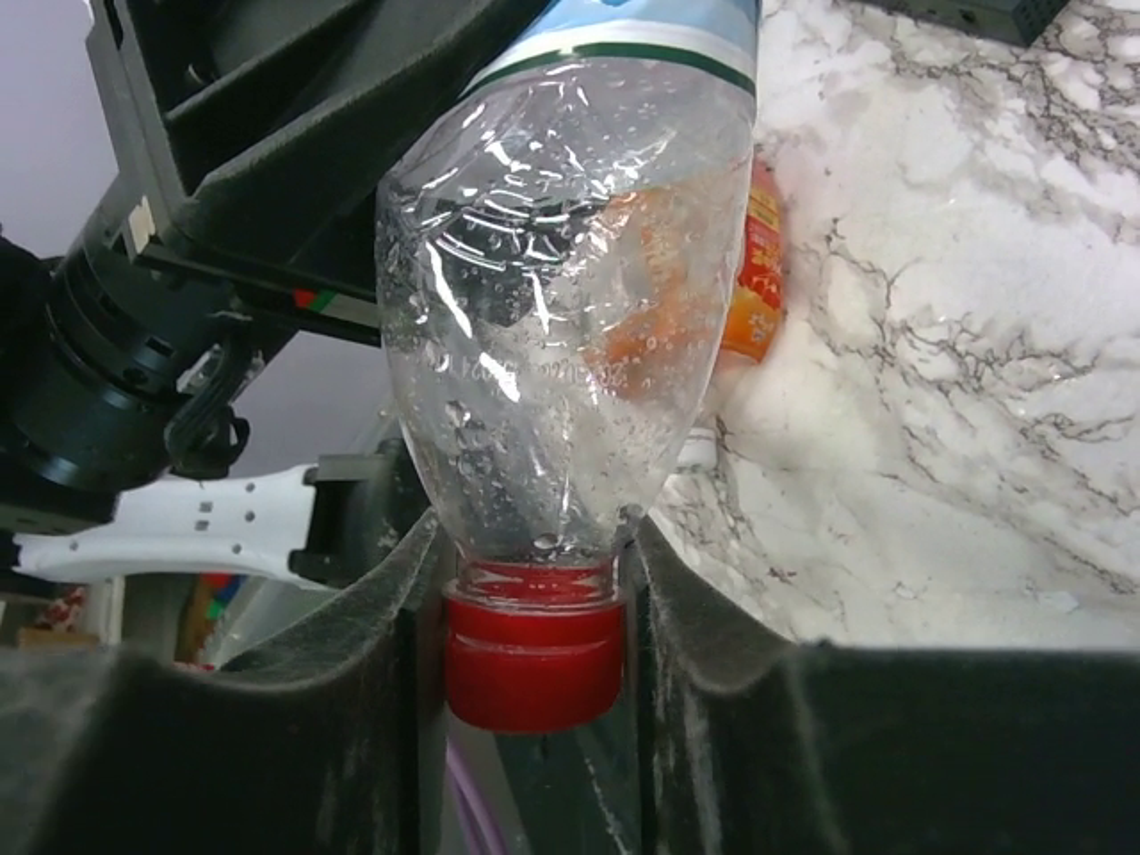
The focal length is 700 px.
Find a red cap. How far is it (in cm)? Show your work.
Pixel: (540, 672)
Edges: (532, 732), (536, 611)
Apparent size = sqrt((536 - 532)^2 + (732 - 611)^2) = 121 px
True size: about 1.8 cm
Depth = focal length * true size / apparent size = 700 * 1.8 / 121 = 10.4 cm
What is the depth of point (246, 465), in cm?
66.3
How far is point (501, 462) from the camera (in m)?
0.106
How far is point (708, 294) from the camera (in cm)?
10.7
